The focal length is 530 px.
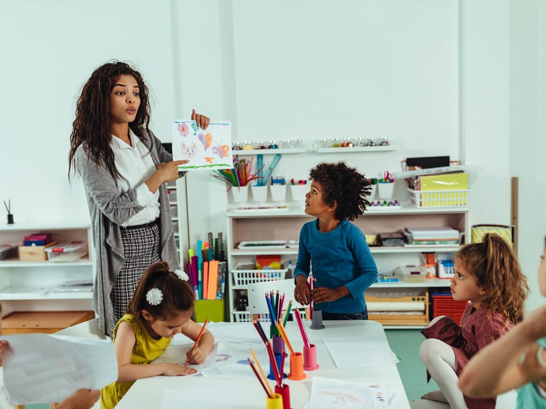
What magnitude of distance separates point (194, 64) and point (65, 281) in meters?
1.89

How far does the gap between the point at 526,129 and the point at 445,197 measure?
2.66ft

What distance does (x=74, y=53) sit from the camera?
396cm

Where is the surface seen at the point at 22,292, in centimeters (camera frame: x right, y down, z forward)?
(-180, 63, 379)

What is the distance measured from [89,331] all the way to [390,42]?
2.97 m

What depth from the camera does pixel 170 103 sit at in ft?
12.8

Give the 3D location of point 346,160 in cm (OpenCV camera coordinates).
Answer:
(55, -33, 393)

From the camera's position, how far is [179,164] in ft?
7.09

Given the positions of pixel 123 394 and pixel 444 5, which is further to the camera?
pixel 444 5

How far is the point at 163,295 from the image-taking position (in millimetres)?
1557

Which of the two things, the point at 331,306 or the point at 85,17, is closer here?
the point at 331,306

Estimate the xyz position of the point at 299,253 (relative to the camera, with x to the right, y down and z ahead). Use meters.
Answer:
(0.12, 0.22, 2.35)

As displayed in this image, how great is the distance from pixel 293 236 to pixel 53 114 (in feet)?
6.68

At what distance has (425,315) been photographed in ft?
12.0

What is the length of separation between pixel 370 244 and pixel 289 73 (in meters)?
1.39

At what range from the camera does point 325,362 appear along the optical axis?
5.10 feet

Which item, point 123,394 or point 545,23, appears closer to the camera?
point 123,394

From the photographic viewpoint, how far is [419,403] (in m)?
1.70

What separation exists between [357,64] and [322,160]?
746mm

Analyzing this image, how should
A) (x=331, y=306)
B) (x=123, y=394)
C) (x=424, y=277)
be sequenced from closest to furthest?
(x=123, y=394) → (x=331, y=306) → (x=424, y=277)

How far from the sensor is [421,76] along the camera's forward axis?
3.83 meters

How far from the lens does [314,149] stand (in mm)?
3902

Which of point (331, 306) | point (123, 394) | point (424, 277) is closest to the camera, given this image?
point (123, 394)
